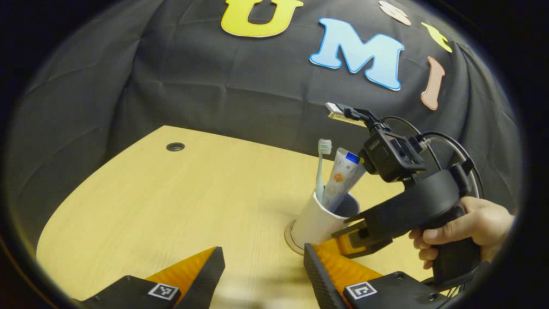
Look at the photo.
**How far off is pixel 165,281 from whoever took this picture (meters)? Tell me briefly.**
I'd estimate 0.062 meters.

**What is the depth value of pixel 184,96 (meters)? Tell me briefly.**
I'd estimate 0.690 meters.

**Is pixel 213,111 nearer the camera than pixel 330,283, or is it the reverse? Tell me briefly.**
Pixel 330,283, it seems.

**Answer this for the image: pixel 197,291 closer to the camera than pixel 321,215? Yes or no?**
yes

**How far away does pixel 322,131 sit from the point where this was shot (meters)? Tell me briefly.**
I'd say 0.744 meters.

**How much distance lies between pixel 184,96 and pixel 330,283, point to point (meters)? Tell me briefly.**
Approximately 0.870 meters.

